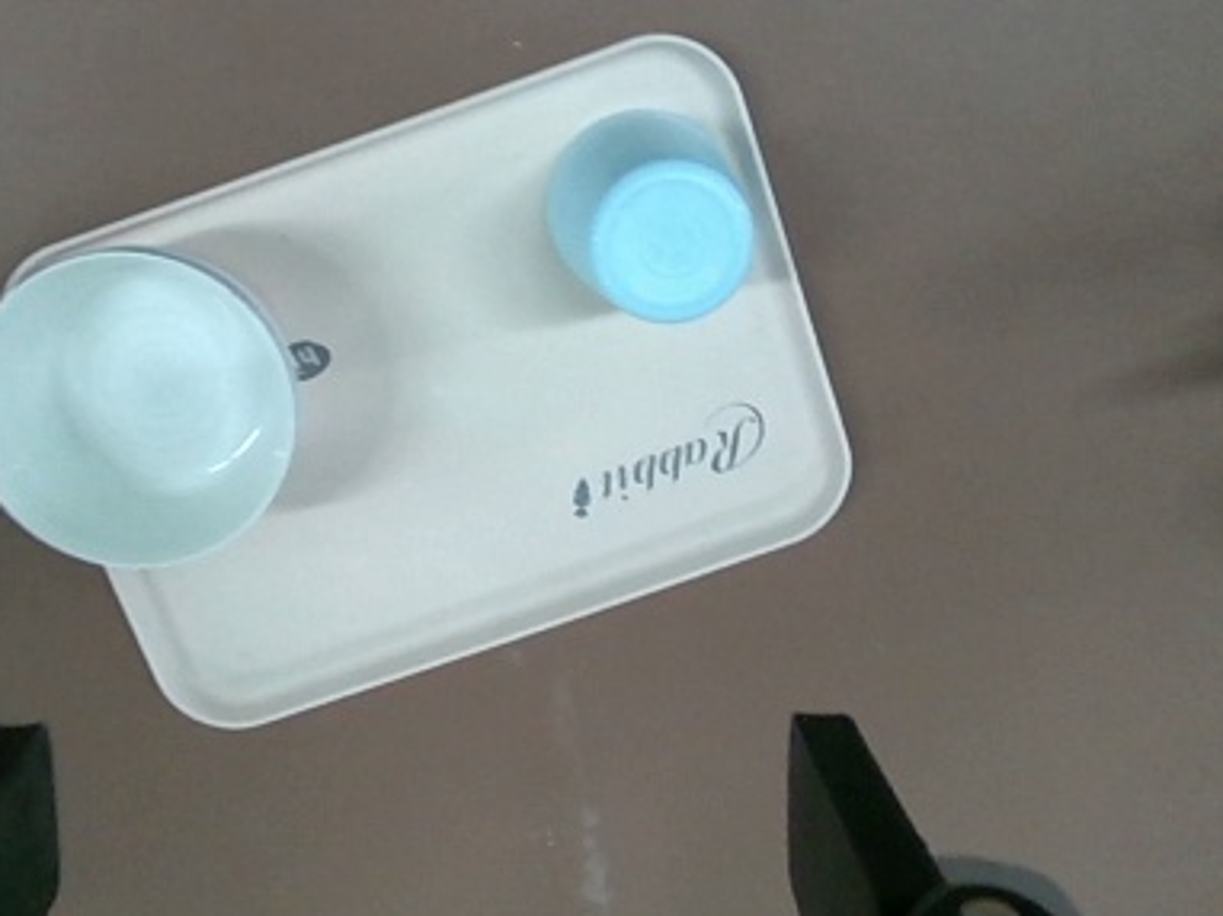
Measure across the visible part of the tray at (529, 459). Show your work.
Real size ≈ 22.2 cm
Edges: (355, 138), (531, 633)
Size in the image = √((531 - 355)² + (633 - 138)²) = 525 px
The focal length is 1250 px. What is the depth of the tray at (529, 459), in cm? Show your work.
Depth = focal length × real size / size in the image = 1250 × 22.2 / 525 = 52.9 cm
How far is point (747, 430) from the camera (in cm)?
51.7
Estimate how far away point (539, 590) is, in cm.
52.7
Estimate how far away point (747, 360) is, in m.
0.51
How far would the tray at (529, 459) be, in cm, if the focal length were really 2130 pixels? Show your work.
Depth = focal length × real size / size in the image = 2130 × 22.2 / 525 = 90.1 cm
